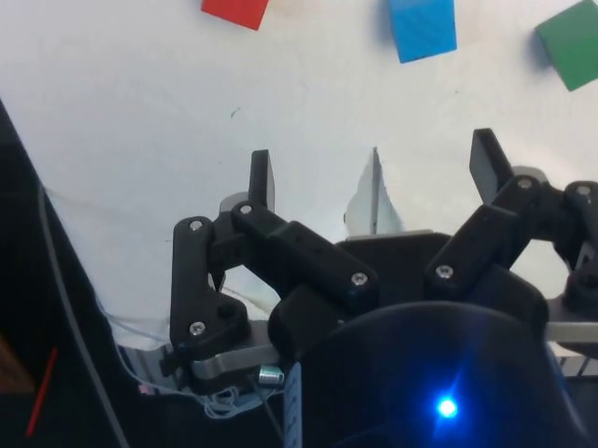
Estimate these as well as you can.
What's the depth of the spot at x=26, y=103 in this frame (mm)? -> About 580 millimetres from the camera.
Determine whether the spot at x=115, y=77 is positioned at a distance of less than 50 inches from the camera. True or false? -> true
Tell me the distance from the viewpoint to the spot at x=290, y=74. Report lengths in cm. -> Roughly 55.7 centimetres from the viewpoint.
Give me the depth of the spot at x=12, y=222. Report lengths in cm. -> Its depth is about 131.4 centimetres.
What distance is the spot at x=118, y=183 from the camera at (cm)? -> Around 65.6 centimetres.
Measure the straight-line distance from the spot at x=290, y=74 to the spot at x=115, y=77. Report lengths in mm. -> They're about 171 millimetres apart.
